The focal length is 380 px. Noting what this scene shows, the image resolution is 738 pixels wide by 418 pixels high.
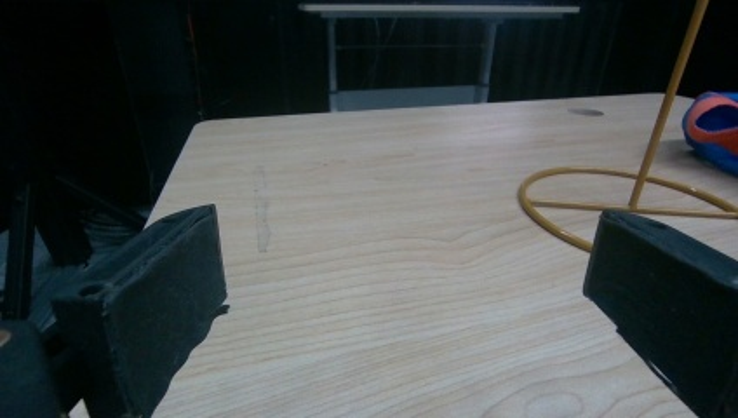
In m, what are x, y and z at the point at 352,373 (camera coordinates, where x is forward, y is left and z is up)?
(0.161, 0.007, -0.070)

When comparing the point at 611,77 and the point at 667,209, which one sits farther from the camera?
the point at 611,77

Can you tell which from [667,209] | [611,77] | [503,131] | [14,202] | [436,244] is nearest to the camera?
[436,244]

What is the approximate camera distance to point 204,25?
1.696 metres

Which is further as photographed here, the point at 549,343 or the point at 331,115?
the point at 331,115

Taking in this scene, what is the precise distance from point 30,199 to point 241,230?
119.2 cm

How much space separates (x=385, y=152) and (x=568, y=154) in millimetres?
196

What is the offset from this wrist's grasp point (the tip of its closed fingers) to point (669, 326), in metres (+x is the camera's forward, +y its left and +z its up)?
(-0.045, -0.046, -0.014)

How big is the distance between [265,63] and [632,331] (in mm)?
1733

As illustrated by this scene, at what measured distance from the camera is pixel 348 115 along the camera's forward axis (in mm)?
540

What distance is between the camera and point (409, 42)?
1.803 m

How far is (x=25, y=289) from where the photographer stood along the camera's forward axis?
3.155ft

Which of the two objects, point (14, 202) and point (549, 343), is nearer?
point (549, 343)

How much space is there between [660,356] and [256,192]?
292 mm

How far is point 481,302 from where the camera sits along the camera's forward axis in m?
0.200

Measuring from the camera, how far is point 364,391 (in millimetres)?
154

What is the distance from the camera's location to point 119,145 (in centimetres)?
122.0

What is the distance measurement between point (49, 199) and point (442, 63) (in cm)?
167.9

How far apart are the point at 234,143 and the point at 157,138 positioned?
3.398 ft

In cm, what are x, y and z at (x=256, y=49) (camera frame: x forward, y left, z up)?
(160.8, 48.0, 68.3)

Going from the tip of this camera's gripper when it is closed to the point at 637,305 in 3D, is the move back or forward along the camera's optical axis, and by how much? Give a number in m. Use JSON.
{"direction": "back", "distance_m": 0.038}

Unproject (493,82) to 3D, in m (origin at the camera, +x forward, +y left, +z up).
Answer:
(1.865, -0.615, 0.627)

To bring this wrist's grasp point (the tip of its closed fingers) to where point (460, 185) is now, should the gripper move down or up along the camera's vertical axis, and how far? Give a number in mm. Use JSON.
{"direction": "up", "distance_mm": 29}

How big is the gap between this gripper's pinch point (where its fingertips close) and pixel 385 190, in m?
0.210

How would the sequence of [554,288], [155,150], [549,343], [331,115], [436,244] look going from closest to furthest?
1. [549,343]
2. [554,288]
3. [436,244]
4. [331,115]
5. [155,150]

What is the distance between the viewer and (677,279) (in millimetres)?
67

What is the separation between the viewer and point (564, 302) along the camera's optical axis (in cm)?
19.9
